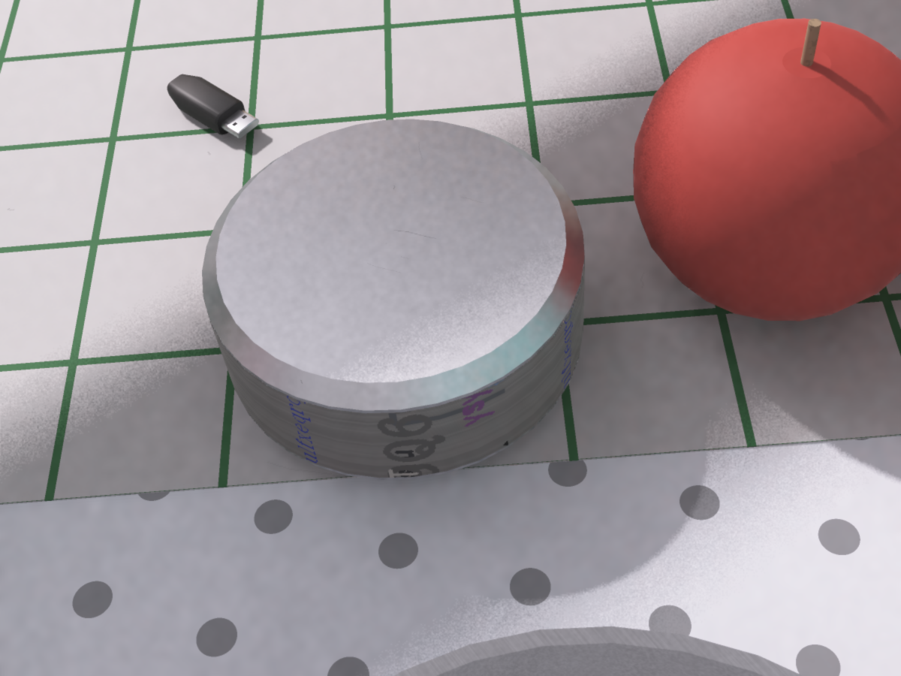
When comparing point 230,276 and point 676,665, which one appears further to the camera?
point 230,276

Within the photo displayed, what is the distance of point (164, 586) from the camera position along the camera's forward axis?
0.261 m

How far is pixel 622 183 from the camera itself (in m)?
0.322

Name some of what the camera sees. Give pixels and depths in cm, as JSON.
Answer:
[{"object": "can", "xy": [398, 297], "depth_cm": 25.9}]

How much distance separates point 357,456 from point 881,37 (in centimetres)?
20.1

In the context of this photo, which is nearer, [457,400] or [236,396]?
[457,400]

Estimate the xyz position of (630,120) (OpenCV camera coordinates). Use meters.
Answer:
(0.049, -0.060, 0.337)

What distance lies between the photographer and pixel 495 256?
0.264m

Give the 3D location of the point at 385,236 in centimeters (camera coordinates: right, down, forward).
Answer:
(-1.4, -2.2, 26.9)

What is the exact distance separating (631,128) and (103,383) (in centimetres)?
15.5

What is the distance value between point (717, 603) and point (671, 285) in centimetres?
8.4

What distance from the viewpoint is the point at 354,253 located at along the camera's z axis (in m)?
0.267

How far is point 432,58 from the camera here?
0.358 meters

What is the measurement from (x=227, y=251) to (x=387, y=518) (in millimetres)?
68

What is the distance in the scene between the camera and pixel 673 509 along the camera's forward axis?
0.263 m

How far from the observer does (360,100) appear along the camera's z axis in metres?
0.350

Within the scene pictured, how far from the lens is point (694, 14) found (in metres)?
0.362

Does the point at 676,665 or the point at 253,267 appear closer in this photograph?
the point at 676,665
